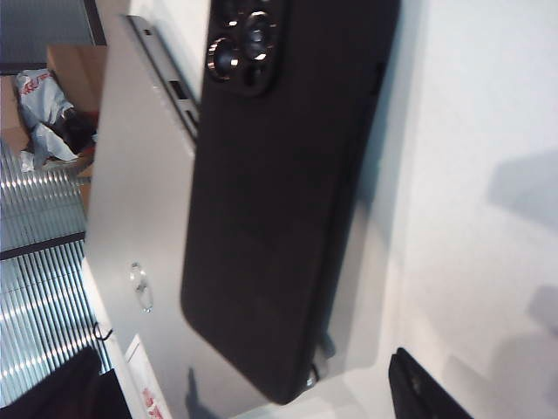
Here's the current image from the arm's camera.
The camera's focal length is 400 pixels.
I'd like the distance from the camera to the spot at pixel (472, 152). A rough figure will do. Close to 11 centimeters.
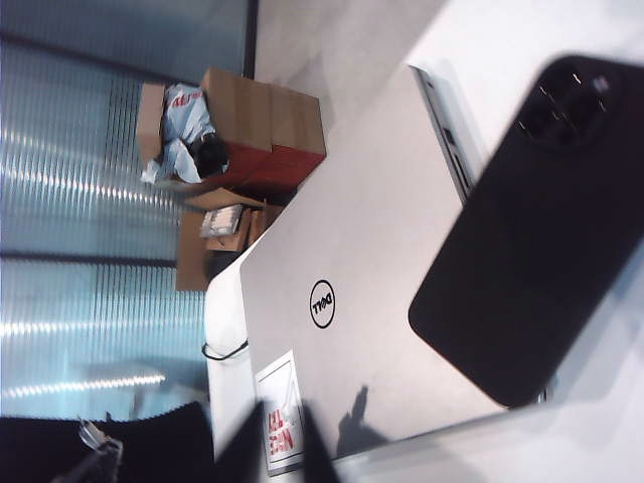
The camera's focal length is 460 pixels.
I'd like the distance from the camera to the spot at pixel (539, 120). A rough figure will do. Close to 22 centimeters.
